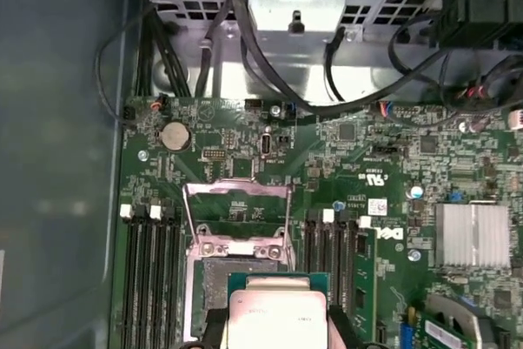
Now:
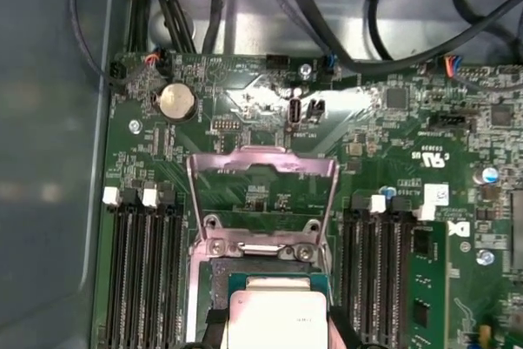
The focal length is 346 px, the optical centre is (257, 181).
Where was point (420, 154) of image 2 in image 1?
[365, 175]
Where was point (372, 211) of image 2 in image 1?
[324, 221]
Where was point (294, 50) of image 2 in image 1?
[268, 93]
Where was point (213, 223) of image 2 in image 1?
[204, 230]
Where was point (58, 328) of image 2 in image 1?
[88, 311]
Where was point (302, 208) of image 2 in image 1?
[273, 218]
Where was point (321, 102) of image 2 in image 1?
[287, 137]
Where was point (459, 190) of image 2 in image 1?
[395, 203]
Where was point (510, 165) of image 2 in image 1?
[435, 184]
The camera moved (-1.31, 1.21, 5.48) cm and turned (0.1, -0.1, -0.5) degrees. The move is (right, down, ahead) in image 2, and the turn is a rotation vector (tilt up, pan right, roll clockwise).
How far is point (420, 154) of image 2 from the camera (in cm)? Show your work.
In image 1: (365, 175)
Lens distortion: small
Without the rotation = (365, 175) rotated by (-0.1, 0.1, 0.5) degrees = (366, 177)
Parallax in x = 366 - 420 = -54 px
Pixels from centre = 366 - 257 = 109 px
Depth = (focal length × move right - pixels from centre × move ahead) / parallax = (346 × (-1.31) - 109 × 5.48) / (-54) = (-453.26 - 597.32) / (-54) = -1050.58 / (-54) = 19.5 cm
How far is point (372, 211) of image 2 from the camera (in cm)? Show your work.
In image 1: (324, 221)
Lens distortion: small
Without the rotation = (324, 221) rotated by (-0.1, 0.1, 0.5) degrees = (324, 222)
Parallax in x = 324 - 372 = -48 px
Pixels from centre = 324 - 257 = 67 px
Depth = (focal length × move right - pixels from centre × move ahead) / parallax = (346 × (-1.31) - 67 × 5.48) / (-48) = (-453.26 - 367.16) / (-48) = -820.42 / (-48) = 17.1 cm
